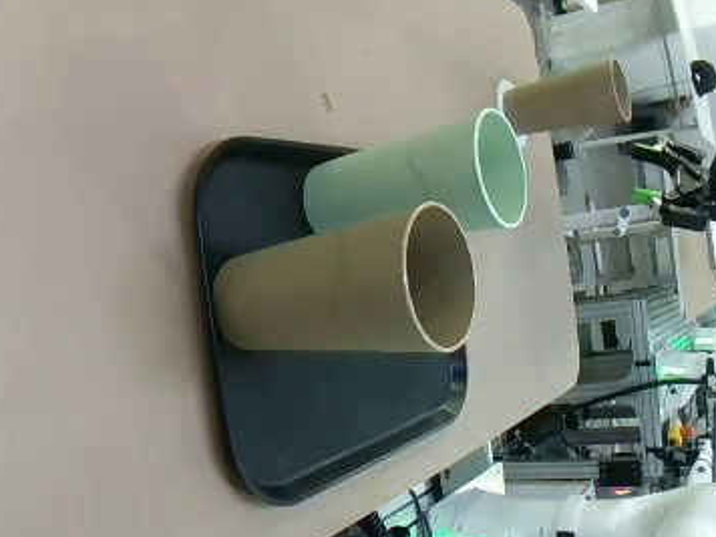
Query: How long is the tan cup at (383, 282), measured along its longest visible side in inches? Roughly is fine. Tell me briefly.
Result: 7 inches, roughly.
